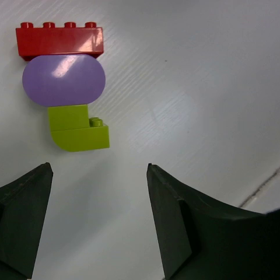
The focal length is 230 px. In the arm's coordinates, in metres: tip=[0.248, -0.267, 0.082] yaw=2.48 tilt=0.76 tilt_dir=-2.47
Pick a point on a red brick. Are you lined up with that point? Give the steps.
Red brick: pixel (60, 42)
Spot straight below the gripper: (85, 149)
Offset right in the image ≈ -0.021 m
Offset up in the image ≈ 0.087 m
Image right, in the arm's axes = (cos(yaw), sin(yaw)) = (cos(2.48), sin(2.48)) = (-0.789, 0.614)
Image up, in the arm's axes = (-sin(yaw), cos(yaw)) = (-0.614, -0.789)
Move = offset right × image right + offset up × image up = -0.021 × (-0.789, 0.614) + 0.087 × (-0.614, -0.789) = (-0.037, -0.082) m
Target = tip + move = (0.248, -0.267) + (-0.037, -0.082) = (0.211, -0.349) m
Distance to move = √((-0.037)² + (-0.082)²) = 0.090 m
Lined up (within 0.02 m)? 0.090 ≥ 0.02, so no
